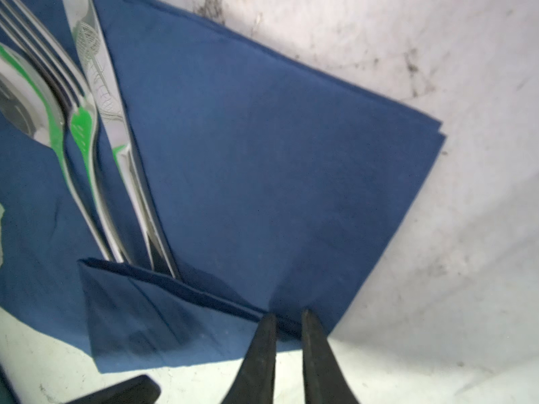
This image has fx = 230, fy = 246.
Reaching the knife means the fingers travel 0.08 m left, 0.09 m up and 0.05 m forward.
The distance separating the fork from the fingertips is 0.14 m.
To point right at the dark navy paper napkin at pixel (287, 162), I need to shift 0.00 m right and 0.06 m up.
